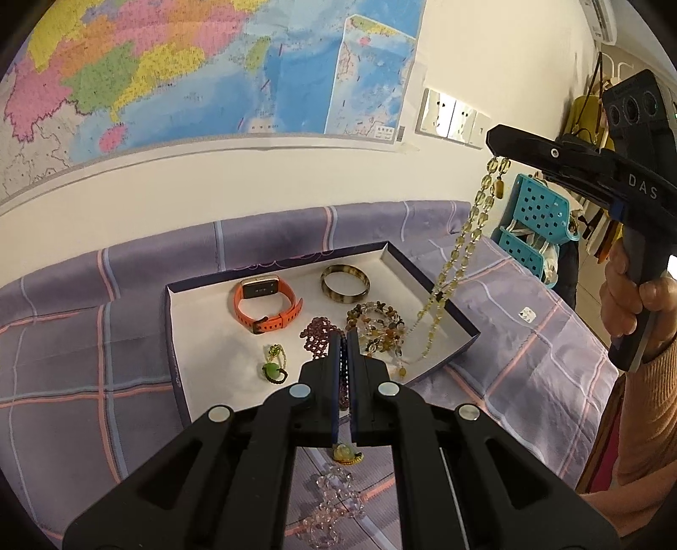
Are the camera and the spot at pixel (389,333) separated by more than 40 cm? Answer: No.
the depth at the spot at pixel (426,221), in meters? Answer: 0.525 m, roughly.
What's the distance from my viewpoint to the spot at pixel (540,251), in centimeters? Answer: I'd estimate 71.5 cm.
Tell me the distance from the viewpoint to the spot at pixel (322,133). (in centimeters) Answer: It's about 32.3 cm away.
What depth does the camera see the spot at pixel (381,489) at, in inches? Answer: Estimated at 5.9 in.
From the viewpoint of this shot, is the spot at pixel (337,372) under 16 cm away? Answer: Yes.
